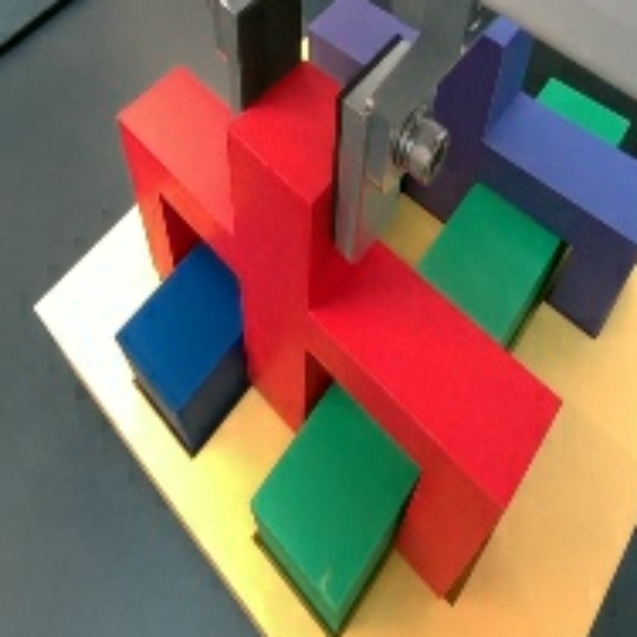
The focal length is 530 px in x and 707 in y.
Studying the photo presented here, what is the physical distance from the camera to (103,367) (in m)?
0.220

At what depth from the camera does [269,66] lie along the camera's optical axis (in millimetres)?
142

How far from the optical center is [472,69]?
0.196m

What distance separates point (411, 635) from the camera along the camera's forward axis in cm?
17.8

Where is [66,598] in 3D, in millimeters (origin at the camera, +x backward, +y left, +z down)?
(-235, 115, 96)

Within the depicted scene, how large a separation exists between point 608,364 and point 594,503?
0.148ft

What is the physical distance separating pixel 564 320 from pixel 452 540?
4.23 inches

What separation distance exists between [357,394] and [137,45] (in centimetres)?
33.1

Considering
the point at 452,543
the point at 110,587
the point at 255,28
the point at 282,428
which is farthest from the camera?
the point at 110,587

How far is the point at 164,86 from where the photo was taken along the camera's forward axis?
0.618 feet

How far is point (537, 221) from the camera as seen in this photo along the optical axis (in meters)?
0.212

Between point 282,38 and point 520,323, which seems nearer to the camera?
point 282,38

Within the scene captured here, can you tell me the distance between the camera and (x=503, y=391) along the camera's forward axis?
14.0 centimetres

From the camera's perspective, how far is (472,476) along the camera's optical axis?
130mm

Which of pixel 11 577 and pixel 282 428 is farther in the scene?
pixel 11 577

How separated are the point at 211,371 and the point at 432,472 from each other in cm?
8.3

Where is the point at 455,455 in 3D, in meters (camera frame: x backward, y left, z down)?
(-0.132, -0.033, 0.025)

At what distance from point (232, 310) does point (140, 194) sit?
0.169 ft

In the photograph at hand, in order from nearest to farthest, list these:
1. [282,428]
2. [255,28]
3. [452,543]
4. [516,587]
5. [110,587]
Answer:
[255,28]
[452,543]
[516,587]
[282,428]
[110,587]

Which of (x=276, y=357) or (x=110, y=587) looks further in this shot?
(x=110, y=587)

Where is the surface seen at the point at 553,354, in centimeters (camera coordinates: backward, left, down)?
(-22.0, -9.5, 1.1)

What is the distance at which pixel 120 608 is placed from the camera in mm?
233

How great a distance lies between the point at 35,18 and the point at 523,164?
396mm
